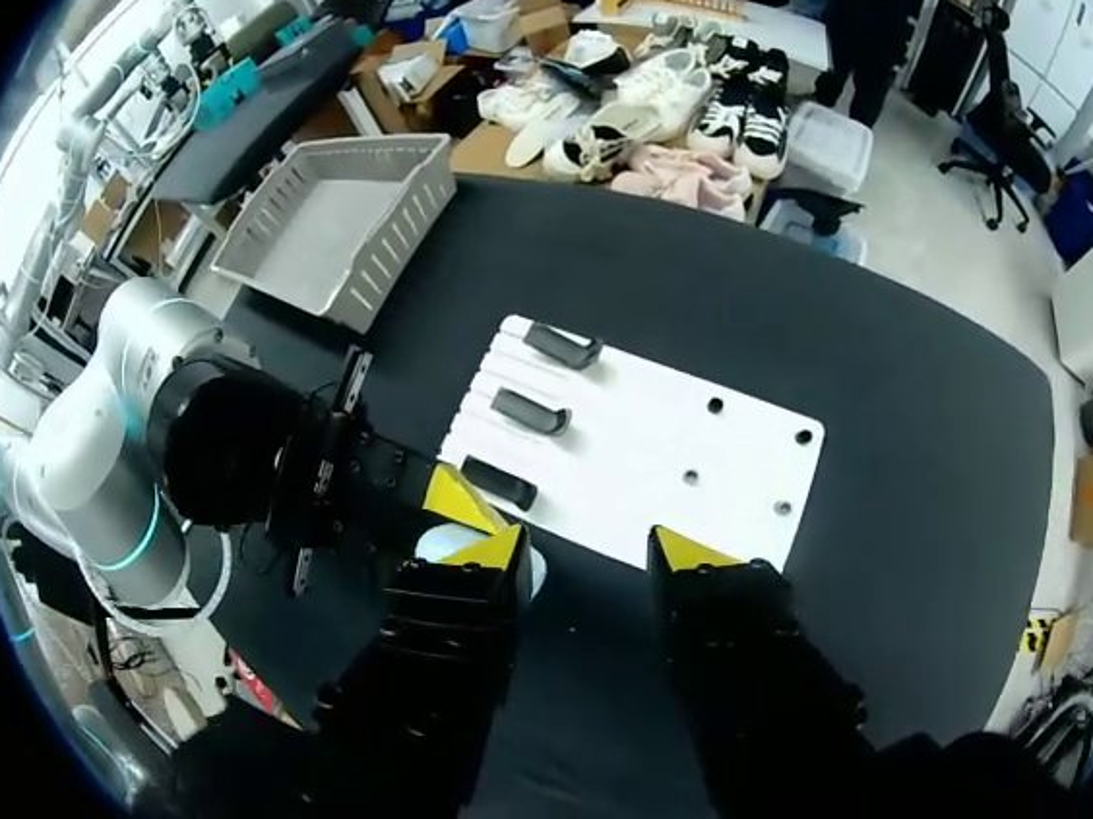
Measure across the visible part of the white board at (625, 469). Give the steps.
Real size: about 15.8 cm
Opposite edges: (597, 550), (663, 366)
Apparent size = sqrt((663 - 597)^2 + (550 - 366)^2) = 195 px
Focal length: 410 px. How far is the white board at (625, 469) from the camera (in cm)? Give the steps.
Depth = focal length * real size / apparent size = 410 * 15.8 / 195 = 33.2 cm
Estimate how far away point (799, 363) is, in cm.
33.2
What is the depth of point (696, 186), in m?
0.61
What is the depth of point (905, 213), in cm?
127.5
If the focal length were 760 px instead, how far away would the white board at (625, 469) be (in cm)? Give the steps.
Depth = focal length * real size / apparent size = 760 * 15.8 / 195 = 61.6 cm
